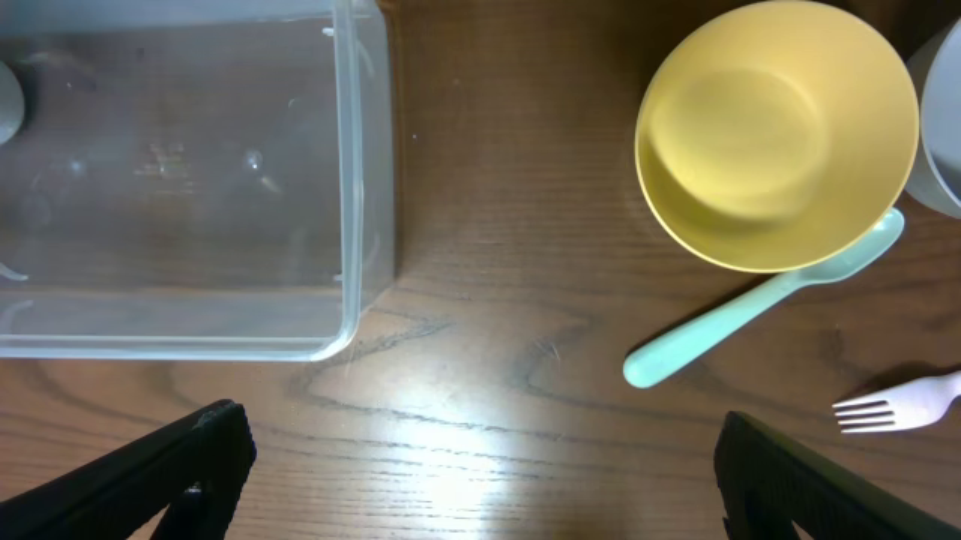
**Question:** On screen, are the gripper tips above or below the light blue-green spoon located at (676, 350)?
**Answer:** below

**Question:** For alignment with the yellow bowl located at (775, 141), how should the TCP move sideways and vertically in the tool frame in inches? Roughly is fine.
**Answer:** 6 inches right, then 1 inch up

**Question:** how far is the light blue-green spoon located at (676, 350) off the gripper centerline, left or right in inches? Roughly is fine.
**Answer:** 4 inches right

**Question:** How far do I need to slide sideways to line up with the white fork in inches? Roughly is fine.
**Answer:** 9 inches right

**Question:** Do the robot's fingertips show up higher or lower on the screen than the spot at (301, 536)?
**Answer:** higher

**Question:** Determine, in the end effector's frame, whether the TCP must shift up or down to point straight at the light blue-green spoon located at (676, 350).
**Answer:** down

